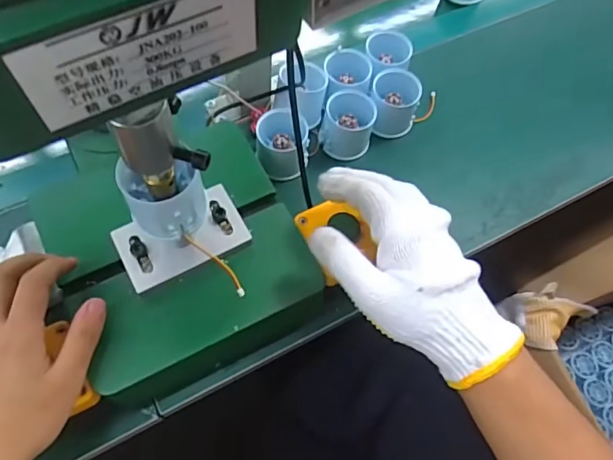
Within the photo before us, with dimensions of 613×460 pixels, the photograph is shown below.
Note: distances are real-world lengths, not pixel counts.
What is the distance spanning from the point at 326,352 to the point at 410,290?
190mm

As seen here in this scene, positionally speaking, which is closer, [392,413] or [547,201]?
[392,413]

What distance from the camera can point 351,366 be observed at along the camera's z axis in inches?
18.43

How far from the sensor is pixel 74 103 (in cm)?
16.3

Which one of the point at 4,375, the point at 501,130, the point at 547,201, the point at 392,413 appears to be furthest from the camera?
the point at 501,130

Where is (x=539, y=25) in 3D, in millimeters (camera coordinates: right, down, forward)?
(297, -260, 647)

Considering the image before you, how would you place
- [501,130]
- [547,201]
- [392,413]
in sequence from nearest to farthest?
[392,413] < [547,201] < [501,130]

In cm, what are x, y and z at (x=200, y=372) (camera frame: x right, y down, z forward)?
(-9.1, 12.3, 43.7)

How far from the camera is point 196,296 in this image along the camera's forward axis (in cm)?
40.0

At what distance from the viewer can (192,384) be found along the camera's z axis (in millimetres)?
435

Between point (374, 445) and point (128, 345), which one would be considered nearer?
point (128, 345)

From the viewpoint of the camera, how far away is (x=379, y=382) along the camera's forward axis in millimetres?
438

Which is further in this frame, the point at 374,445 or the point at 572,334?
the point at 572,334

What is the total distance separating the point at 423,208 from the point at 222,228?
0.163 metres

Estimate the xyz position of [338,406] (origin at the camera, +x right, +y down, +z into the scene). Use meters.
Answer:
(0.031, 0.169, 0.488)

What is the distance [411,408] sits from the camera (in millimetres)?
416

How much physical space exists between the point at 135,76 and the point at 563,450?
1.061 ft

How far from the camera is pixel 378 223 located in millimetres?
351

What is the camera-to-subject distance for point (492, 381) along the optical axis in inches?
13.17

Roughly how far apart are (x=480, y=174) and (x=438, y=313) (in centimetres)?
27.0

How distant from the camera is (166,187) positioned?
1.097 ft

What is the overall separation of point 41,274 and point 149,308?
0.080 m

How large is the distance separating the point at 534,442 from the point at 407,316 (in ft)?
0.363
